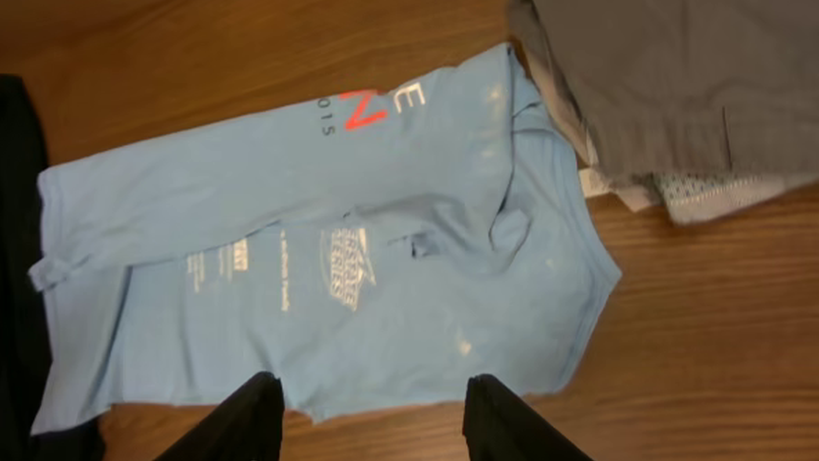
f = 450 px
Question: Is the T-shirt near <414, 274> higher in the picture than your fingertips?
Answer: yes

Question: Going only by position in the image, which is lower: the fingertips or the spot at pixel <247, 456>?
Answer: the spot at pixel <247, 456>

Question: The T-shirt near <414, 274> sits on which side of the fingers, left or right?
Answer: right

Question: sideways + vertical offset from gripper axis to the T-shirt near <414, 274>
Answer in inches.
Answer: right 1.6 inches, then down 6.4 inches

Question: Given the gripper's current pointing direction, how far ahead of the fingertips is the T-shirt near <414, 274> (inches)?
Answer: about 13.1 inches

